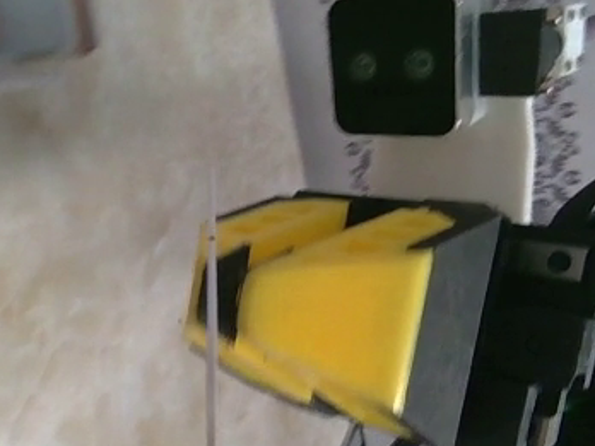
Query: In terms of depth, which comes first from the camera: the point at x=26, y=98 or the point at x=281, y=221?
Result: The point at x=281, y=221.
Query: Give me the depth of the point at x=108, y=330.
Result: 33.0 centimeters.
Query: Give me the difference in range between the point at x=243, y=82 and the point at x=14, y=250, the first being farther.
Result: 27.8 centimeters.
Query: Can you tell how far the point at x=207, y=35 is from the camera?
Result: 49.9 centimeters.
Query: How far is the point at x=142, y=65 away from the point at x=14, y=250?
Result: 16.6 centimeters.
